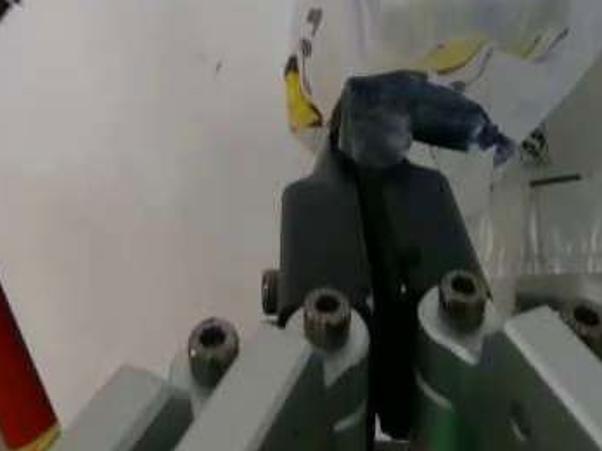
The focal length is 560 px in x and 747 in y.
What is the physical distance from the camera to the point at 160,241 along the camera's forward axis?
63.2cm

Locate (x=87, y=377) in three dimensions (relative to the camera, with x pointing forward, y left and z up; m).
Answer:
(0.829, 0.311, -0.164)

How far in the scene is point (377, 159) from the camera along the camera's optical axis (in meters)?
0.124

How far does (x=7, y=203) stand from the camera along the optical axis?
77.4 cm

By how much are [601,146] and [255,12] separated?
0.272m

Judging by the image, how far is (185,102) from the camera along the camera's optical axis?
539 millimetres

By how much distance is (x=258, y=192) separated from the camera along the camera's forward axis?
53.3 centimetres

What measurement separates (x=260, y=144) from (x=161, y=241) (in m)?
0.182

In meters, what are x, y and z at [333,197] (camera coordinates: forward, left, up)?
(0.116, -0.006, 0.004)

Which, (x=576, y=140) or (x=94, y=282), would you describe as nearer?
(x=576, y=140)

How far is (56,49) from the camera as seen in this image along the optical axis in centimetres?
60.8

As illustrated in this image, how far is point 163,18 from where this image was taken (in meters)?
0.518

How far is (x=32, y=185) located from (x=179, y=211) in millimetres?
256

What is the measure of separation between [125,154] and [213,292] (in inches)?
5.89

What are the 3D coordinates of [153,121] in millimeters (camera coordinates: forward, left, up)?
(572, 153, 81)

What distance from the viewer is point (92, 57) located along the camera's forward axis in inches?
23.03

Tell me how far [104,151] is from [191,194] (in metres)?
0.124

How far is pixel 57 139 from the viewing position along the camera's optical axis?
26.12 inches

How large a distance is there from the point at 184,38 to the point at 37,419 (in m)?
0.650
